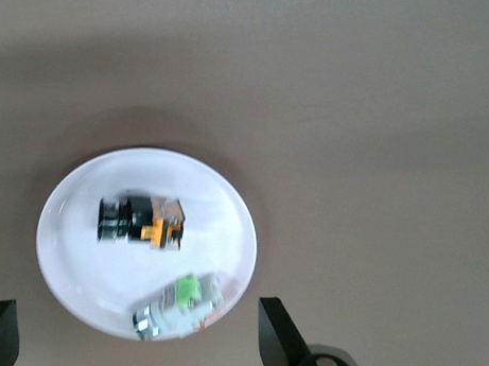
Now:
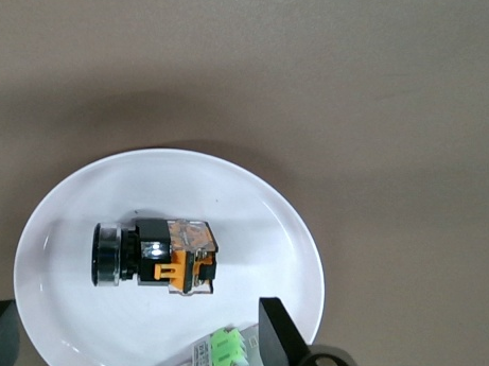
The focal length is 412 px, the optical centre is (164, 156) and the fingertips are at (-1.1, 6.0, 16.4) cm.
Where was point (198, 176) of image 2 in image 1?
[174, 168]
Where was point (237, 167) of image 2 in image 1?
[201, 164]
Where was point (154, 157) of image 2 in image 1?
[143, 153]
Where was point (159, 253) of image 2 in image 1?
[144, 221]
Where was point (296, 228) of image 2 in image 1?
[240, 208]
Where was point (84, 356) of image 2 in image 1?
[84, 294]
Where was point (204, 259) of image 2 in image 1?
[175, 226]
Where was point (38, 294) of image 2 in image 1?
[54, 247]
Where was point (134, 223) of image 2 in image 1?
[126, 199]
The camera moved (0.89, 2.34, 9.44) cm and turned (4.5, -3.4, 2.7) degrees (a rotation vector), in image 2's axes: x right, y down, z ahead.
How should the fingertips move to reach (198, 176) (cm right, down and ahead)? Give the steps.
In image 1: (174, 168)
Lens distortion: small
Corrected for the turn = (174, 168) rotated by (-4.5, 3.4, -2.7) degrees = (200, 200)
Shift in y = 200 - 176 = 24 px
Pixels from centre = 200 - 156 = 44 px
Depth = (focal length × move down - pixels from centre × move ahead) / shift = (412 × 2.34 - 44 × 9.44) / 24 = (964.08 - 415.36) / 24 = 548.72 / 24 = 22.9 cm
Right of the camera = (x - centre x) × depth / focal length = (198 - 164) × 22.9 / 412 = 1.9 cm
Down from the camera = (y - centre y) × depth / focal length = (176 - 156) × 22.9 / 412 = 1.1 cm
Offset = (right, down, depth) - fingertips = (1.9, 1.1, 22.9) - (-1.1, 6.0, 16.4) = (3.0, -4.9, 6.5) cm
Is that point where the fingertips would close? no
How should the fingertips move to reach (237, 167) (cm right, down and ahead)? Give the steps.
In image 1: (201, 164)
Lens distortion: small
Corrected for the turn = (201, 164) rotated by (-4.5, 3.4, -2.7) degrees = (227, 194)
Shift in y = 194 - 167 = 27 px
Pixels from centre = 194 - 156 = 38 px
Depth = (focal length × move down - pixels from centre × move ahead) / shift = (412 × 2.34 - 38 × 9.44) / 27 = (964.08 - 358.72) / 27 = 605.36 / 27 = 22.4 cm
Right of the camera = (x - centre x) × depth / focal length = (237 - 164) × 22.4 / 412 = 4.0 cm
Down from the camera = (y - centre y) × depth / focal length = (167 - 156) × 22.4 / 412 = 0.6 cm
Offset = (right, down, depth) - fingertips = (4.0, 0.6, 22.4) - (-1.1, 6.0, 16.4) = (5.1, -5.4, 6.0) cm
Is that point where the fingertips would close? no
